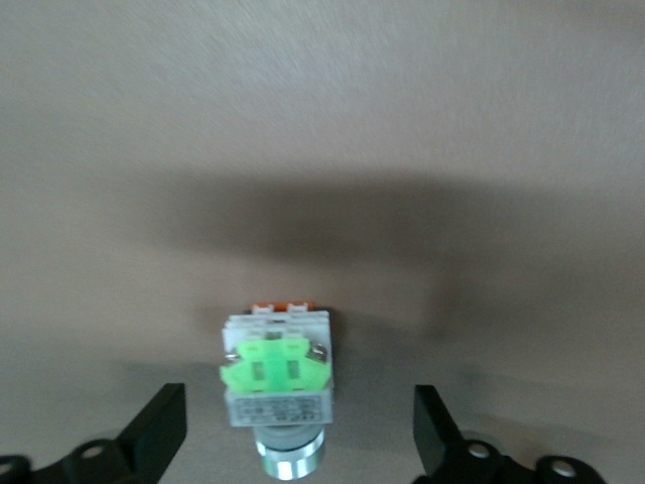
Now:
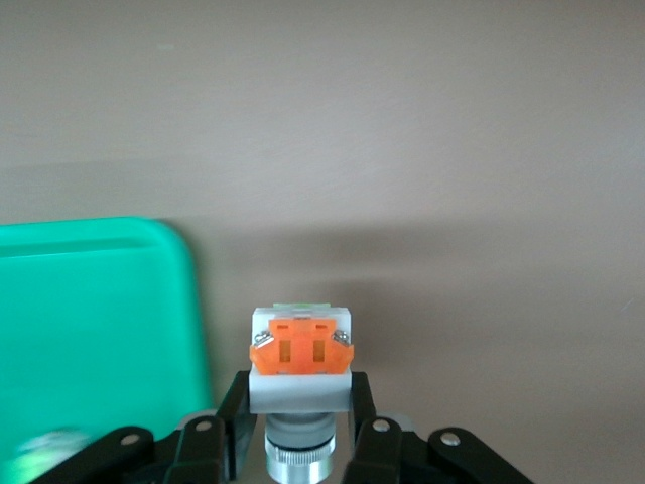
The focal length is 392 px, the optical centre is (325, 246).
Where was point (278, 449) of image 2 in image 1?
moved
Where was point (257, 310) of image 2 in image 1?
moved
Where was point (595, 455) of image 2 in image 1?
[554, 209]
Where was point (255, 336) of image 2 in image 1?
moved
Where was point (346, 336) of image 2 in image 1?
moved
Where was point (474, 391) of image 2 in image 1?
out of view
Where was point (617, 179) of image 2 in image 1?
out of view
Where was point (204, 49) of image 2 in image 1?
out of view
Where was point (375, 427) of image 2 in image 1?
on the gripper
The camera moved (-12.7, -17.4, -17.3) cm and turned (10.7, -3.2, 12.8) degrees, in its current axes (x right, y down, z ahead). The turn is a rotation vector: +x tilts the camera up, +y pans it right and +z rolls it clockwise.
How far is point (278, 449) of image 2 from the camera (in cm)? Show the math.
Match in image 1: it moved, so can't triangulate
Depth by eye ≈ 14.7 cm
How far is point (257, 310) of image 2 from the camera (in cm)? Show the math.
Match in image 1: it moved, so can't triangulate
Depth by eye ≈ 16.7 cm
